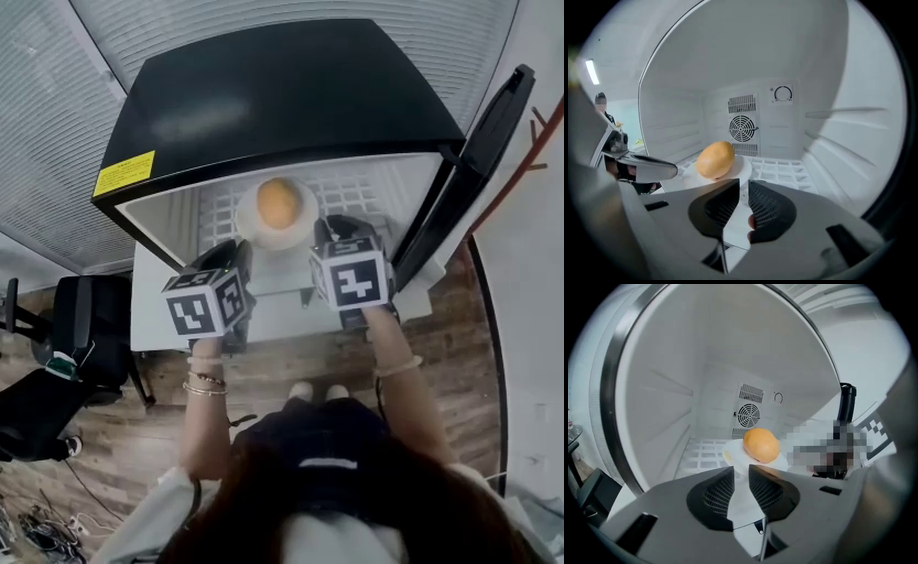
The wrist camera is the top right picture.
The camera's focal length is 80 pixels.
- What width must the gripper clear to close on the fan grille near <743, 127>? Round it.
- 0.08 meters.
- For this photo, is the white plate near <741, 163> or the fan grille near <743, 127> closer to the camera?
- The white plate.
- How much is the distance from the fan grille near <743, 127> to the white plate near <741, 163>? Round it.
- 0.10 meters.
